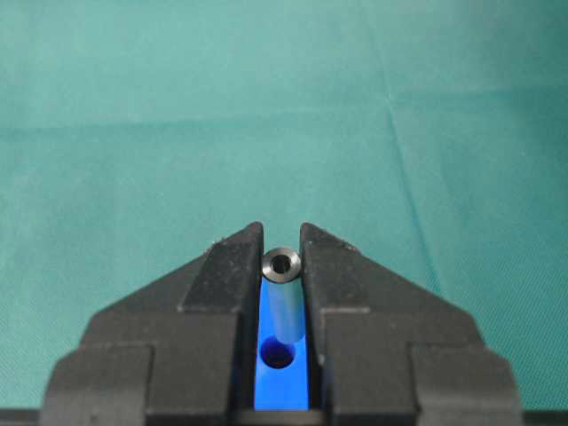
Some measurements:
How much distance separates the camera from the surface at (146, 172)? Answer in m.
0.320

From the camera's point of view, is the surface at (27, 113) more than 0.2 m away? Yes or no?
Yes

What's the camera depth reading for the surface at (472, 381)? Answer in m.
0.080

Can you measure the surface at (27, 113) to the surface at (480, 167)? Answer in m.
0.265

How far is the surface at (112, 337) from where the picture was taken? Answer in m.
0.085

